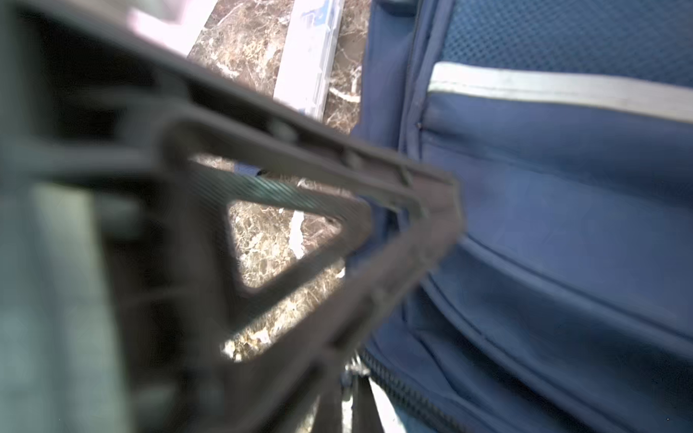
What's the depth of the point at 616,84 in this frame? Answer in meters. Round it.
0.06 meters
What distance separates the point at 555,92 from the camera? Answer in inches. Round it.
3 inches
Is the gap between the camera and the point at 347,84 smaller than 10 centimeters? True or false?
false
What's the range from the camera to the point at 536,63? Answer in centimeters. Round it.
7 centimeters
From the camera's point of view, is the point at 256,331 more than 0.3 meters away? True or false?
false
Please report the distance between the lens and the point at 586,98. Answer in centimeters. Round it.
7 centimeters
